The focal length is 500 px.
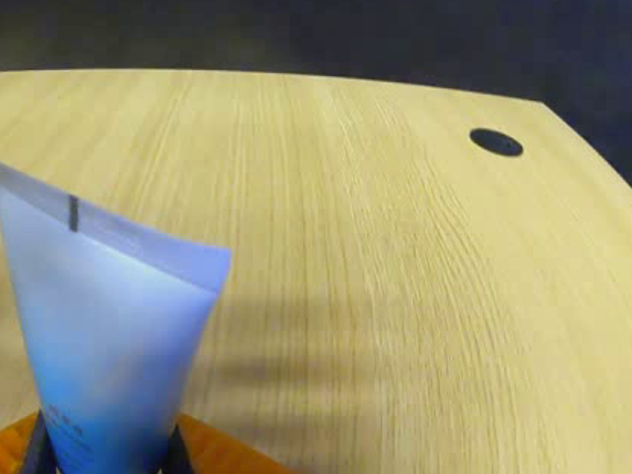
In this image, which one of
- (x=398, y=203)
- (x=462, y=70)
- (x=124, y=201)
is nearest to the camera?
(x=124, y=201)

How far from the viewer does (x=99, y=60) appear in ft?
1.55

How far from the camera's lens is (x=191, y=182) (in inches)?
13.16

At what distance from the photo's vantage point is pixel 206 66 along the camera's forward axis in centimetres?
49.6

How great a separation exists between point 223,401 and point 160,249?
15.1 cm

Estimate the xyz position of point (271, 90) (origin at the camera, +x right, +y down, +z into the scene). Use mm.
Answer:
(-37, -165, 477)

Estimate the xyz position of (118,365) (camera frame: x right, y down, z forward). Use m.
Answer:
(-0.034, 0.027, 0.082)

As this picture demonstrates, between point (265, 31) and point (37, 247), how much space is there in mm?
462

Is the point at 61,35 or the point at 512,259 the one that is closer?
the point at 512,259

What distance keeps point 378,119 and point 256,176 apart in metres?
0.16

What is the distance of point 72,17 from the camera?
1.388 ft

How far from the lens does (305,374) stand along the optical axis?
22.4 cm

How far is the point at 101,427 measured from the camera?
0.300 feet

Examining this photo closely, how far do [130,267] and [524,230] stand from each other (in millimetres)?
331

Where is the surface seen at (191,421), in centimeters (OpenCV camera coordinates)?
(-3.2, 6.2, 13.4)

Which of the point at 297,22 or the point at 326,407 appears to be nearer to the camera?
the point at 326,407

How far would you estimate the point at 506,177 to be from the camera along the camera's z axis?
0.40 m

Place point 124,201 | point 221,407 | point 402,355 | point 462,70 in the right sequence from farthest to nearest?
point 462,70, point 124,201, point 402,355, point 221,407

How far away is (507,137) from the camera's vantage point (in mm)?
466

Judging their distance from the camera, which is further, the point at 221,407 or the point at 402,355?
the point at 402,355

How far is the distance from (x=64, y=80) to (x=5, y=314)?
1.192ft

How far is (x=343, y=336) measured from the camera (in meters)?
0.25

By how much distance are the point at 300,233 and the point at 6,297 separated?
0.585ft
